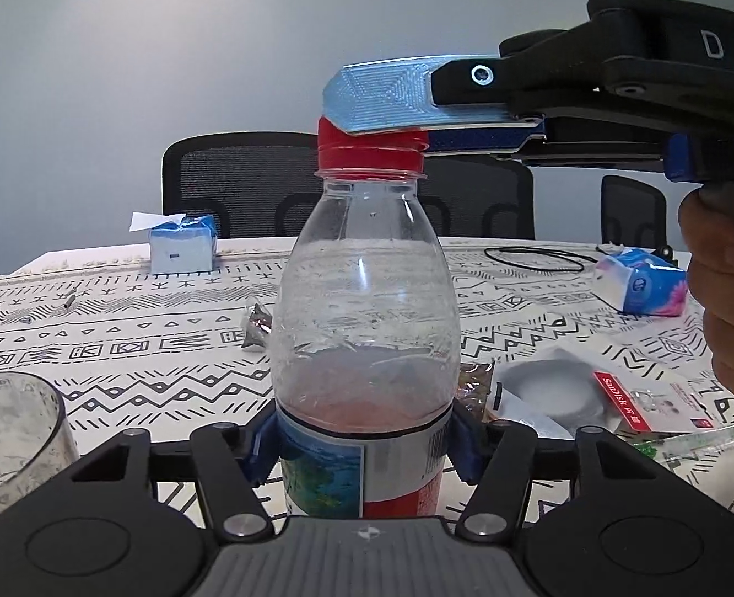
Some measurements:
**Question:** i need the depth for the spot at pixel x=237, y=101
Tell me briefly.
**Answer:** 143.3 cm, roughly.

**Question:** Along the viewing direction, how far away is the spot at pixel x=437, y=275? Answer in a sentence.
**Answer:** The spot at pixel x=437, y=275 sits about 10.7 cm away.

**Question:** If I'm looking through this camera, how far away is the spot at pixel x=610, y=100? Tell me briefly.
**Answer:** 6.7 cm.

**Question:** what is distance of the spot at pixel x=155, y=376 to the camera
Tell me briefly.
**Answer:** About 29.0 cm from the camera.

